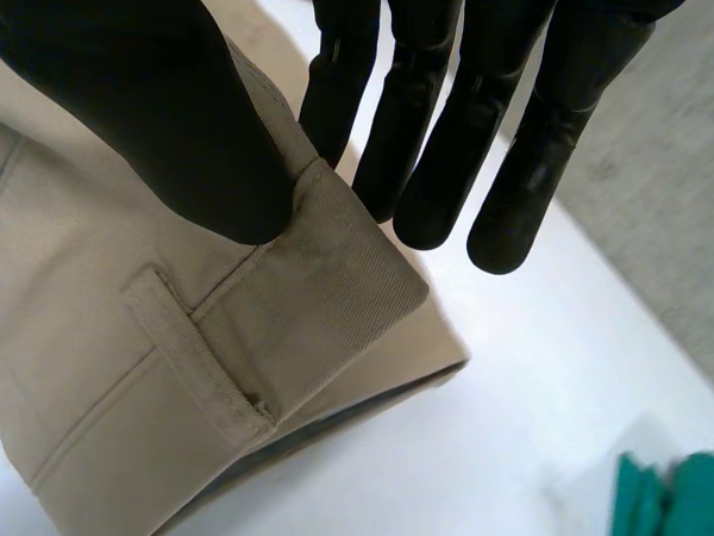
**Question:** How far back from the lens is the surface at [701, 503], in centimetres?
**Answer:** I'd say 35 cm.

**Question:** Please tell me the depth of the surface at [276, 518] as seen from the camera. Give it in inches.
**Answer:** The surface at [276, 518] sits about 9 in away.

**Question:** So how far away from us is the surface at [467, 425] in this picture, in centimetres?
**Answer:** The camera is 33 cm from the surface at [467, 425].

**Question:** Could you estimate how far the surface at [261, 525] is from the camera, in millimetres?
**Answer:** It's about 218 mm away.

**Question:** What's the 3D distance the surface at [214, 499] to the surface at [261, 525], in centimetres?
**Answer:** roughly 3 cm

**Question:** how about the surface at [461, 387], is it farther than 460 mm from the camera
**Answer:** No

